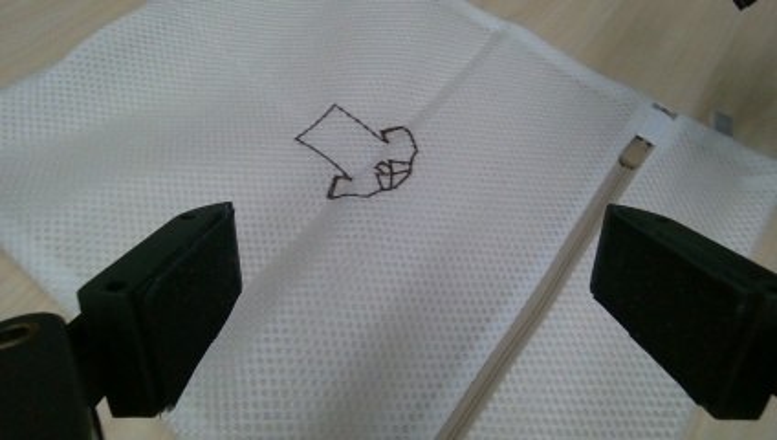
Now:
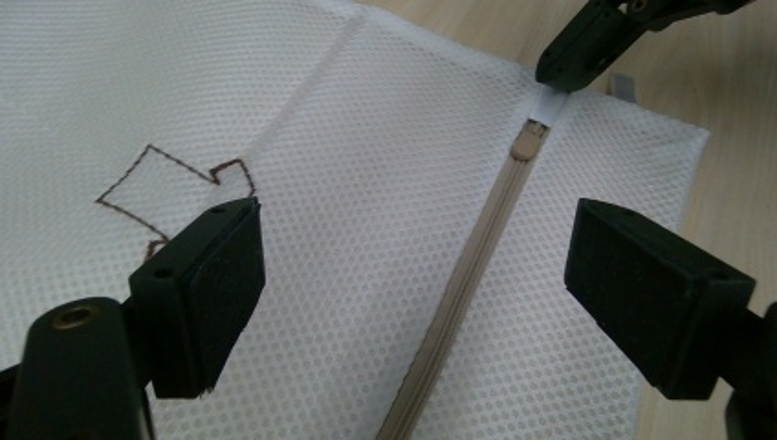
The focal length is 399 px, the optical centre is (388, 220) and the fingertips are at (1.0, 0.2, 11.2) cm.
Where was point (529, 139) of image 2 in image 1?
[636, 151]
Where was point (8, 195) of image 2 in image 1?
[230, 123]
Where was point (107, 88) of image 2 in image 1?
[302, 56]
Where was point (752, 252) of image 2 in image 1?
out of view
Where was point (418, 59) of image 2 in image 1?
[549, 73]
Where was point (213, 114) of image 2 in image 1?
[385, 89]
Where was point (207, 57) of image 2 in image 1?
[379, 44]
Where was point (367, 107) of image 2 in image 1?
[505, 103]
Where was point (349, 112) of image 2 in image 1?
[491, 105]
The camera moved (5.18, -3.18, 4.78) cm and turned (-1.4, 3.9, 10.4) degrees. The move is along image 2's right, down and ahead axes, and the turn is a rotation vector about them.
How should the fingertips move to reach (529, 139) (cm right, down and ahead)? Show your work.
In image 1: (636, 151)
Lens distortion: small
Without the rotation = (636, 151) rotated by (1.4, -3.9, -10.4) degrees = (585, 104)
Shift in x = 585 - 529 = 56 px
Pixels from centre = 585 - 388 = 197 px
Depth = (focal length * move right - pixels from centre * move ahead) / shift = (399 * 5.18 - 197 * 4.78) / 56 = (2066.82 - 941.66) / 56 = 1125.16 / 56 = 20.1 cm
Right of the camera = (x - centre x) * depth / focal length = (529 - 388) * 20.1 / 399 = 7.1 cm
Down from the camera = (y - centre y) * depth / focal length = (139 - 220) * 20.1 / 399 = -4.1 cm
From the fingertips = (right, down, depth) - fingertips = (7.1, -4.1, 20.1) - (1.0, 0.2, 11.2) = (6.1, -4.3, 8.9) cm
Between the fingers? no
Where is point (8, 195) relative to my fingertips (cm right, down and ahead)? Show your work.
In image 1: (230, 123)
Lens distortion: small
Without the rotation = (230, 123) rotated by (1.4, -3.9, -10.4) degrees = (180, 143)
Shift in x = 180 - 8 = 172 px
Pixels from centre = 180 - 388 = -208 px
Depth = (focal length * move right - pixels from centre * move ahead) / shift = (399 * 5.18 - (-208) * 4.78) / 172 = (2066.82 - (-994.24)) / 172 = 3061.06 / 172 = 17.8 cm
Right of the camera = (x - centre x) * depth / focal length = (8 - 388) * 17.8 / 399 = -17.0 cm
Down from the camera = (y - centre y) * depth / focal length = (195 - 220) * 17.8 / 399 = -1.1 cm
From the fingertips = (right, down, depth) - fingertips = (-17.0, -1.1, 17.8) - (1.0, 0.2, 11.2) = (-18.0, -1.3, 6.6) cm
Between the fingers? no
